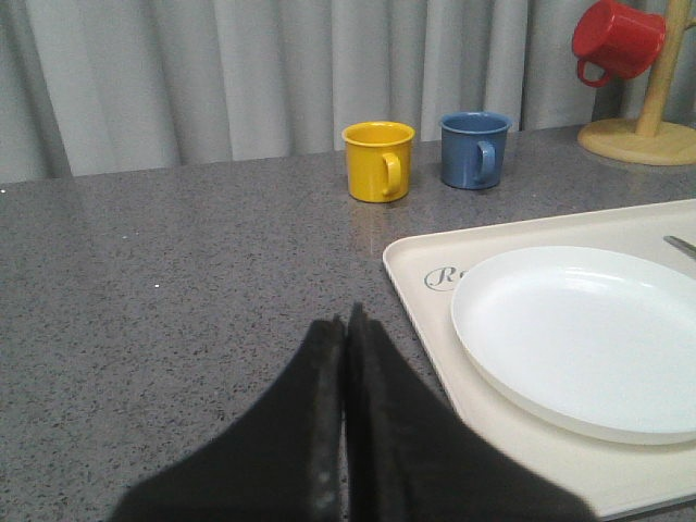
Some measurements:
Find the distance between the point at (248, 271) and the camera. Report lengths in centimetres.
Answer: 46.4 cm.
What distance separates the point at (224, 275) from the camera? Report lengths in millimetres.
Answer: 458 mm.
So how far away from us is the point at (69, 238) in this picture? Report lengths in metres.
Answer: 0.531 m.
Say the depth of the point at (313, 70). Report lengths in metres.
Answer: 0.700 m.
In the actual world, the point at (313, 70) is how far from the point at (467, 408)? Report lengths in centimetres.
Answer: 51.3 cm.
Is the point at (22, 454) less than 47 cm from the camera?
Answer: Yes.
